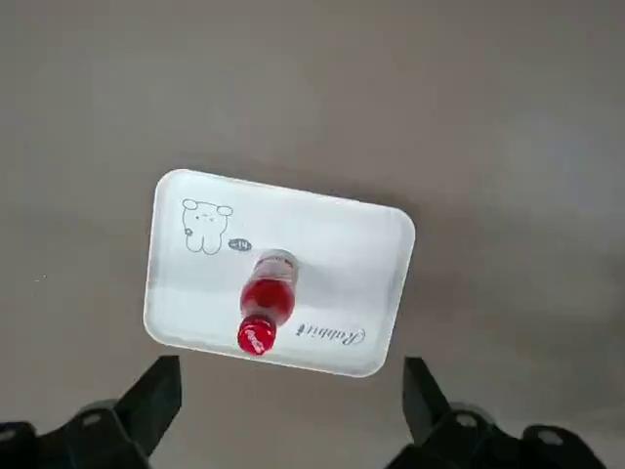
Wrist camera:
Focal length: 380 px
**Question:** I need to know: is the white tray seen at (x=200, y=322) over 290 millimeters from the camera?
**Answer:** yes

**Question:** the depth at pixel (x=255, y=319)?
**Answer:** 296 millimeters

**Question:** Depth of pixel (x=360, y=356) from the viewer?
**Answer:** 489 millimeters

**Question:** From this vantage point, how far off is pixel (x=287, y=24)?
**Answer:** 412 millimeters

**Question:** I'd like the distance from the camera to pixel (x=470, y=385).
**Answer:** 502 millimeters

**Question:** Report the depth value at pixel (x=551, y=170).
**Answer:** 445 millimeters

**Question:** what depth is pixel (x=103, y=189) at
**Answer:** 447 millimeters

**Question:** Tell me how far into the scene pixel (x=36, y=395) sits, measured from the camera.
**Answer:** 502 millimeters

